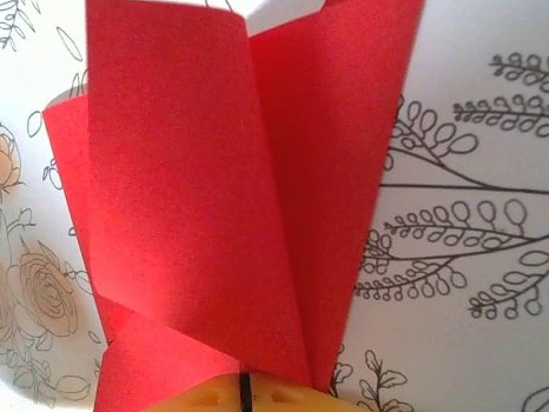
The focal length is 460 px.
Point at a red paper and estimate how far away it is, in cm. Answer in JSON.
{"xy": [220, 155], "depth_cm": 6.9}
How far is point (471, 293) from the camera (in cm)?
6.3
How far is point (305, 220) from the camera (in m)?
0.07
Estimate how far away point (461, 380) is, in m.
0.07
